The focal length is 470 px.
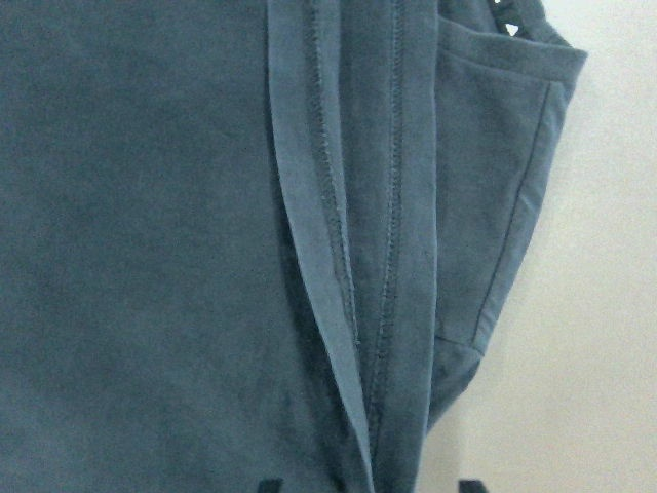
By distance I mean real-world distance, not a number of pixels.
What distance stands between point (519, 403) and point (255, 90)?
0.17 metres

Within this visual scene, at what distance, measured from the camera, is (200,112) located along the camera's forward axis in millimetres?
199

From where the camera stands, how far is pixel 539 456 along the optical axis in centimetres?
19.8

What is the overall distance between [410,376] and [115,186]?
13.9 cm

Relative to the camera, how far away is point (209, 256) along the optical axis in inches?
7.45

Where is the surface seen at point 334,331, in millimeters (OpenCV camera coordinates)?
(2, 33, 184)

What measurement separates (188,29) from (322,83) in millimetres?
62

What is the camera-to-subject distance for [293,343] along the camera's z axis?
0.19 m

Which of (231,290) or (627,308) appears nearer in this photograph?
(231,290)

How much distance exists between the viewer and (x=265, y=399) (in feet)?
0.60

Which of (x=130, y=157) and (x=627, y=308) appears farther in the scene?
(x=627, y=308)

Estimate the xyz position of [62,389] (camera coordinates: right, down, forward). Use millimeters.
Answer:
(-98, 53, 173)

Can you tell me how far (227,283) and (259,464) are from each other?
6.9cm

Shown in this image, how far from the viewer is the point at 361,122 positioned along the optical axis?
206 mm

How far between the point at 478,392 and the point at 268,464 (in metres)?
0.09

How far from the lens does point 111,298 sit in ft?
0.60

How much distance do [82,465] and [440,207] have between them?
0.559 ft

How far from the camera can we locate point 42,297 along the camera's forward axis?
0.18m

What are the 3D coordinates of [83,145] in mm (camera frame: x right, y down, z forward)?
(-99, -40, 191)

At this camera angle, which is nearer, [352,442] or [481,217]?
[352,442]

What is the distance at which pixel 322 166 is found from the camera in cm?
19.9
